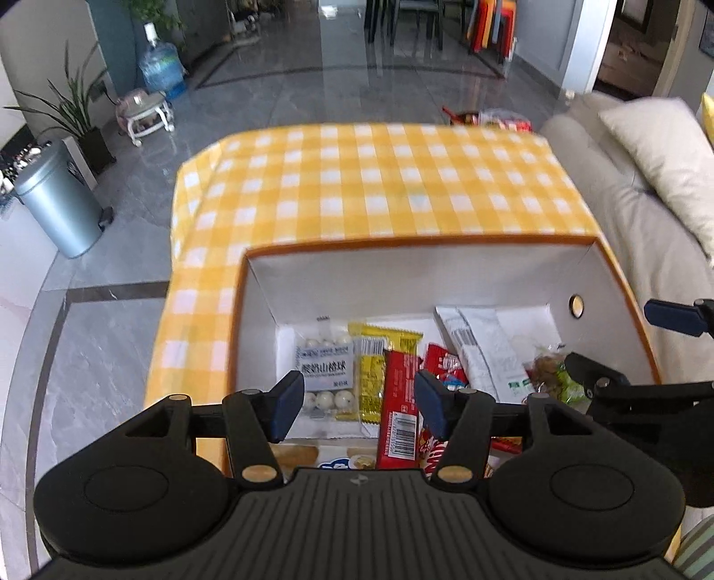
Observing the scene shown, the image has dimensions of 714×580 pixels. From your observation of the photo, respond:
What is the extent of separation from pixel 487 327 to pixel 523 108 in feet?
5.977

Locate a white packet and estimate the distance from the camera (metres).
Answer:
[482, 347], 0.265 metres

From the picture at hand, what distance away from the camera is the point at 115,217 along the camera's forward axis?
39.55 inches

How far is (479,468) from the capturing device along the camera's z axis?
62 mm

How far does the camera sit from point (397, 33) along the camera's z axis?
2.277m

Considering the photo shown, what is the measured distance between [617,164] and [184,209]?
35.14 inches

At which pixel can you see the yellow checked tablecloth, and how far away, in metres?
[380,178], 0.432 metres

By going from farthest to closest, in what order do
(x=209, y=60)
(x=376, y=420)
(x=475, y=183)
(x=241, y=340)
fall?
(x=209, y=60) → (x=475, y=183) → (x=376, y=420) → (x=241, y=340)

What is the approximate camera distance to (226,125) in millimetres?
1332

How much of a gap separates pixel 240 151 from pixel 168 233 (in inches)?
24.69

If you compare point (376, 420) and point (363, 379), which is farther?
point (363, 379)

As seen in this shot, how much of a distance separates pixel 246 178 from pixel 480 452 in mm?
468

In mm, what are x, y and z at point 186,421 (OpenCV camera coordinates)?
(-47, 33, 78)

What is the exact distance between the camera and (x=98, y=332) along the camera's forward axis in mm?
746

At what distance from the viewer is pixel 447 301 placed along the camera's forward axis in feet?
0.986

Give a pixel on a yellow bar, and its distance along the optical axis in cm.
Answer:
(375,370), 27.7 cm

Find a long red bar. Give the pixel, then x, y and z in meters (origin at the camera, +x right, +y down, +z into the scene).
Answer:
[400, 410], at (0.028, 0.077, 0.221)

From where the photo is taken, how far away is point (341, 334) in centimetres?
29.3

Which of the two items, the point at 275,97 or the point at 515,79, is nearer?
the point at 275,97

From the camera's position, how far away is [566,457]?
0.190ft

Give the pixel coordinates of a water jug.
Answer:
[161,67]

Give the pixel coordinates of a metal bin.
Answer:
(60, 201)

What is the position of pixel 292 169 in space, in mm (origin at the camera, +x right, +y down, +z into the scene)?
(-97, -187, 447)
